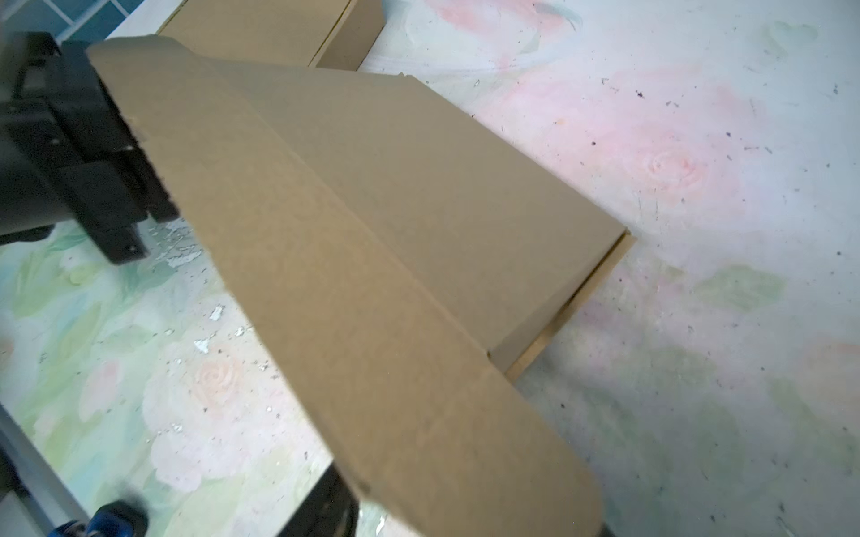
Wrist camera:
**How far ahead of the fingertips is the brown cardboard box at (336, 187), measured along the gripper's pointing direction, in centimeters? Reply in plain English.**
4.7 cm more.

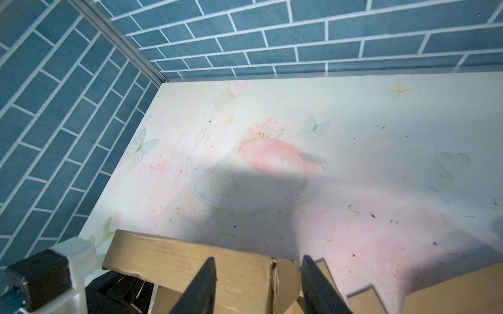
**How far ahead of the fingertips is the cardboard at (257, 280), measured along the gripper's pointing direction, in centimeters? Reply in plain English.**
2.7 cm more.

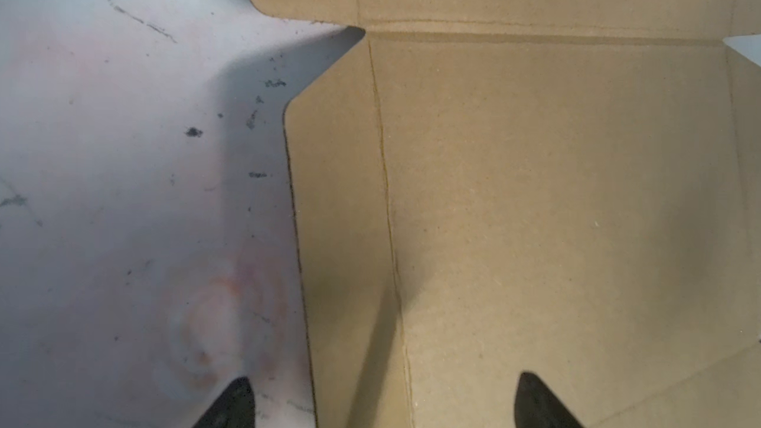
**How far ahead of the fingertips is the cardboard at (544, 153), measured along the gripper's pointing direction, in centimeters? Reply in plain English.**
7.5 cm more.

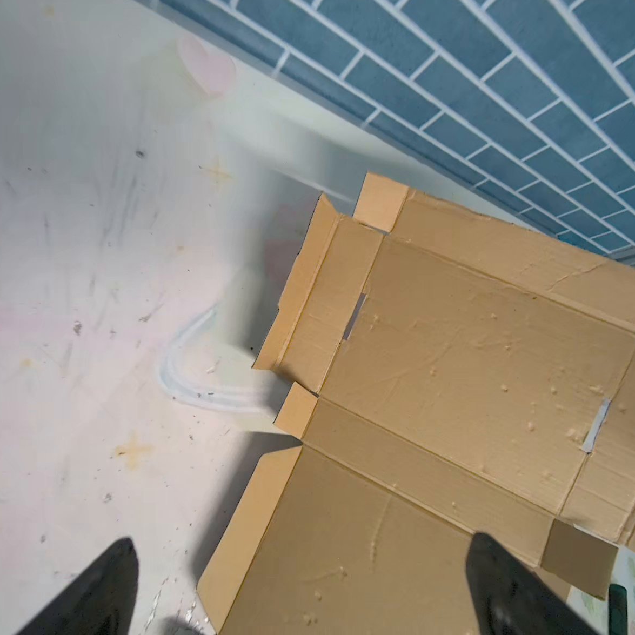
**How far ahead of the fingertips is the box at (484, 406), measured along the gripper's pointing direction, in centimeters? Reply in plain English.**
16.3 cm more.

